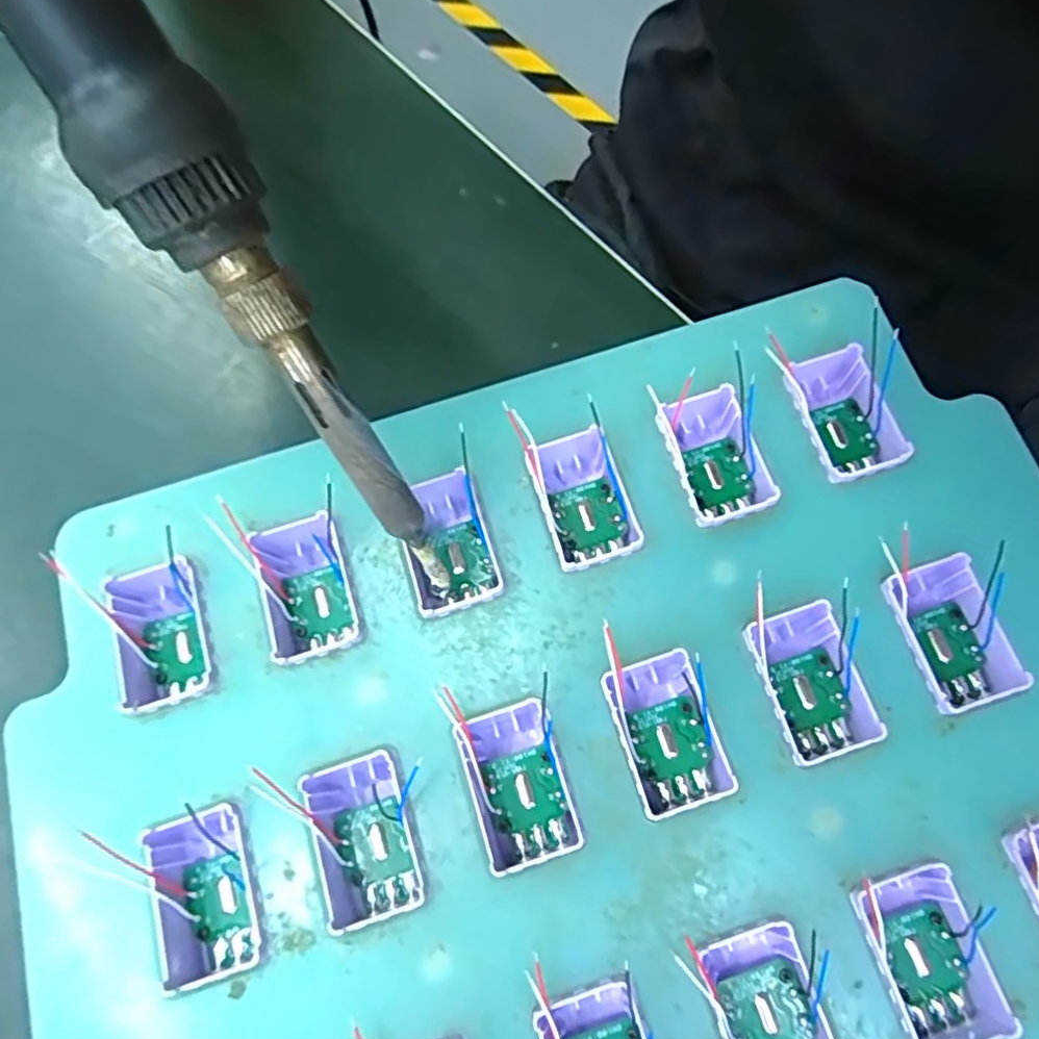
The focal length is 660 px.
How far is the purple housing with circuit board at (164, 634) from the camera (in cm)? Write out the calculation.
Opposite edges: (146, 568), (170, 705)
True size ≈ 3.1 cm
Apparent size = sqrt((170 - 146)^2 + (705 - 568)^2) = 139 px
Depth = focal length * true size / apparent size = 660 * 3.1 / 139 = 14.7 cm
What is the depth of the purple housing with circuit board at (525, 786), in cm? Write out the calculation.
Opposite edges: (499, 708), (541, 864)
True size ≈ 3.4 cm
Apparent size = sqrt((541 - 499)^2 + (864 - 708)^2) = 162 px
Depth = focal length * true size / apparent size = 660 * 3.4 / 162 = 13.9 cm
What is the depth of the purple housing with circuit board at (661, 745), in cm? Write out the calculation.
Opposite edges: (612, 653), (670, 816)
True size ≈ 3.6 cm
Apparent size = sqrt((670 - 612)^2 + (816 - 653)^2) = 173 px
Depth = focal length * true size / apparent size = 660 * 3.6 / 173 = 13.7 cm
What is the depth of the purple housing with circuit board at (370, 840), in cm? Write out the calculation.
Opposite edges: (349, 760), (384, 920)
True size ≈ 3.3 cm
Apparent size = sqrt((384 - 349)^2 + (920 - 760)^2) = 164 px
Depth = focal length * true size / apparent size = 660 * 3.3 / 164 = 13.3 cm
